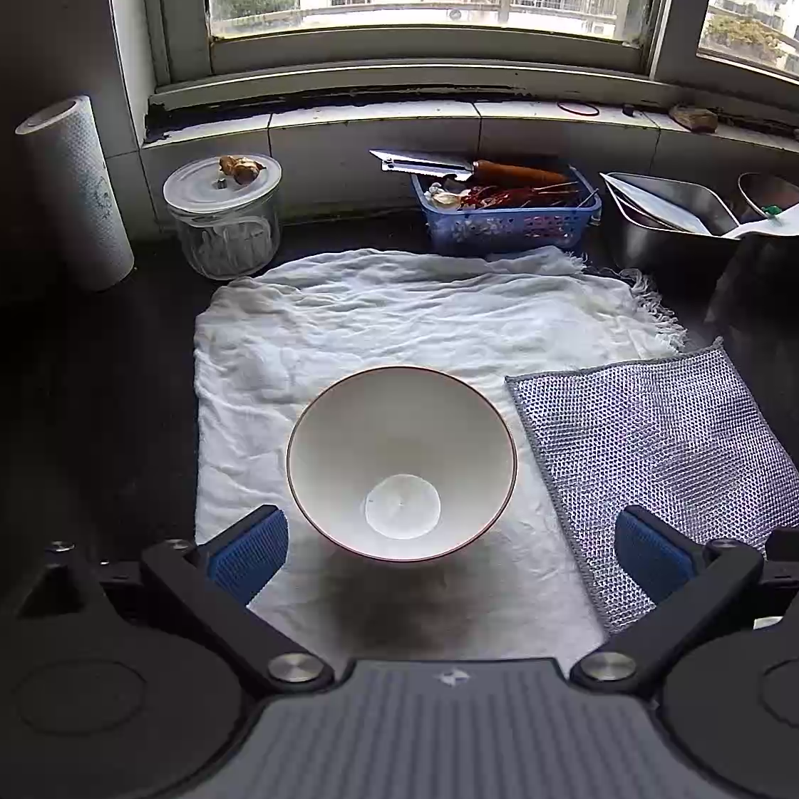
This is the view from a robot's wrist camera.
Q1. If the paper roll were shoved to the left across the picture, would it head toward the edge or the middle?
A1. The edge.

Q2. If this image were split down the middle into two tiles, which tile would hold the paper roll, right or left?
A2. Left.

